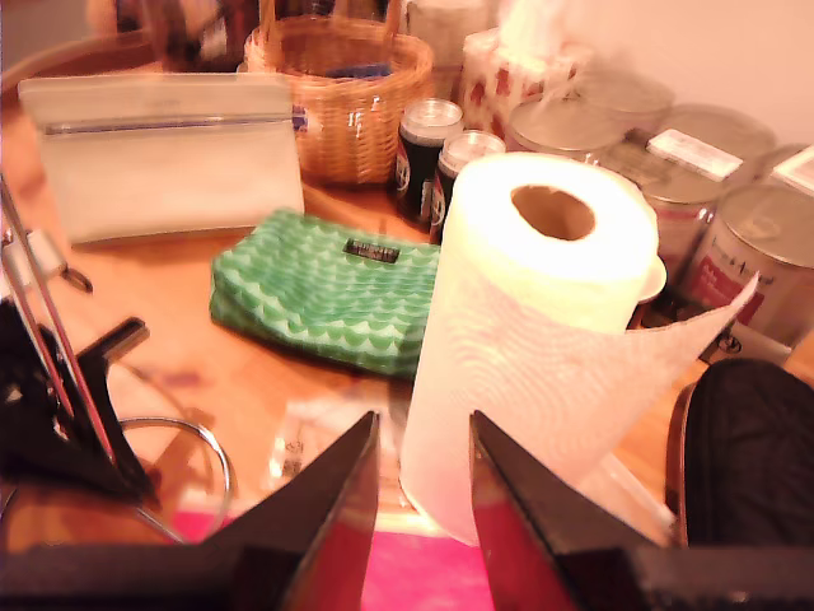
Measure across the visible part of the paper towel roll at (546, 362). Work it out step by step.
Physical size ≈ 12.1 cm
Endpoints: (437, 274), (628, 429)
Apparent size = √((628 - 437)² + (429 - 274)²) = 246 px
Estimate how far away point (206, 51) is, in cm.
79.6
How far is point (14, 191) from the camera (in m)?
0.608
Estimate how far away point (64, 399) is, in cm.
31.7
